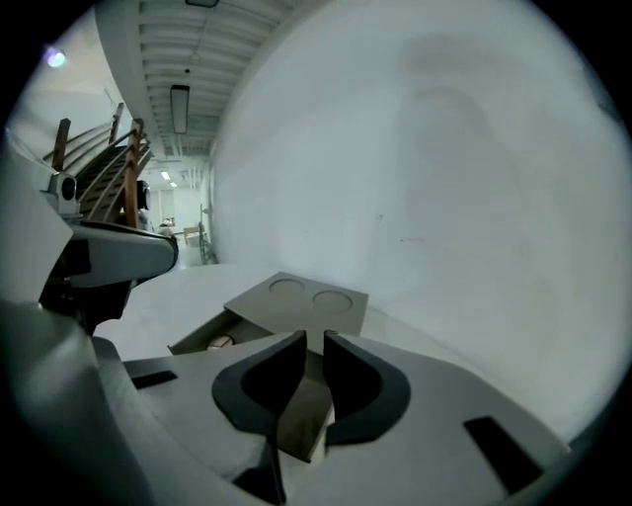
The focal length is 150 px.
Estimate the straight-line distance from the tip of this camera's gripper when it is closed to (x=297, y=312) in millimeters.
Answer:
158

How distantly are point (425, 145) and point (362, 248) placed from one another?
25.9 cm

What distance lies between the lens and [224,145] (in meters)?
1.359

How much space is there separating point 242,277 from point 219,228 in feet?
5.903

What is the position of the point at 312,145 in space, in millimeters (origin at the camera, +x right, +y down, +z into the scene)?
(-13, -353, 415)

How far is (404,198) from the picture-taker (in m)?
0.263

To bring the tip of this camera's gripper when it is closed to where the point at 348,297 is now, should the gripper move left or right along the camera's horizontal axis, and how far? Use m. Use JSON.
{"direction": "right", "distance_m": 0.074}

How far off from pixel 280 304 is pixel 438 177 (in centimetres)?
38.2

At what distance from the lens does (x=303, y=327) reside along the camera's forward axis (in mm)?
220

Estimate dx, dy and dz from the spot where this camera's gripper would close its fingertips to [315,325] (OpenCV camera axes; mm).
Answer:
(5, 61, 119)

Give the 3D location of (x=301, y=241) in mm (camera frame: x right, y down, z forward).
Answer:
(-53, -47, 521)

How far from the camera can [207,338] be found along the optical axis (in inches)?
8.35

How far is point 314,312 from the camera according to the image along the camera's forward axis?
25.6 cm

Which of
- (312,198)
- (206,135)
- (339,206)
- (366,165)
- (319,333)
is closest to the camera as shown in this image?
(319,333)

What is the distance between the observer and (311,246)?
0.485 metres

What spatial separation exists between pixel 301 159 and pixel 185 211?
13.986 ft

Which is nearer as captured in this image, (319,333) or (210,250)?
(319,333)

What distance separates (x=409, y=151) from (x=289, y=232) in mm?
461

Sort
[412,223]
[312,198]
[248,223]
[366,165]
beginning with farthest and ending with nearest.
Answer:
[248,223], [312,198], [366,165], [412,223]

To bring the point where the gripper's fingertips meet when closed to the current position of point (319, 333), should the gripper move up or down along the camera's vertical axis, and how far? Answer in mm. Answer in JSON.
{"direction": "down", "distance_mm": 66}

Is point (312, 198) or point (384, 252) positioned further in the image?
point (312, 198)

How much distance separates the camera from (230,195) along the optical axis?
47.50 inches

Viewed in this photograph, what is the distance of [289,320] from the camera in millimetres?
233

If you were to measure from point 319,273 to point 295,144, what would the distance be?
47.5 cm

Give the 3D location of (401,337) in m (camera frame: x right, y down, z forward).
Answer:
(0.172, 0.168, 0.254)

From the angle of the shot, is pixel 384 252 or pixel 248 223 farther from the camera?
pixel 248 223

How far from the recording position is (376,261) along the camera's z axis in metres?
0.329
